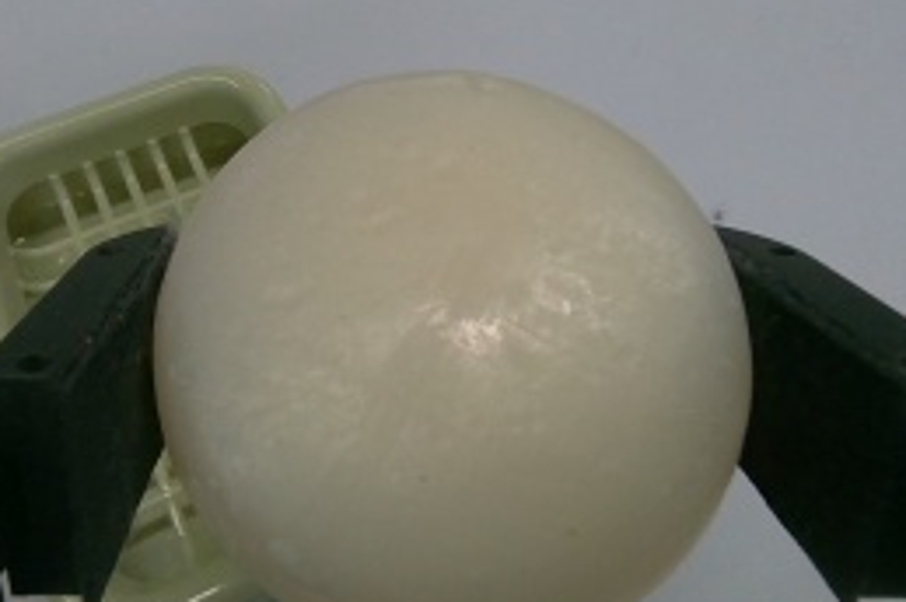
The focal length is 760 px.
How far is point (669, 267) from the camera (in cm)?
7.7
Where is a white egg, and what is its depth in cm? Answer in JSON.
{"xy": [453, 344], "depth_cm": 7.2}
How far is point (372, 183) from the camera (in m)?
0.079
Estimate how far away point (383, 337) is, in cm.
7.3
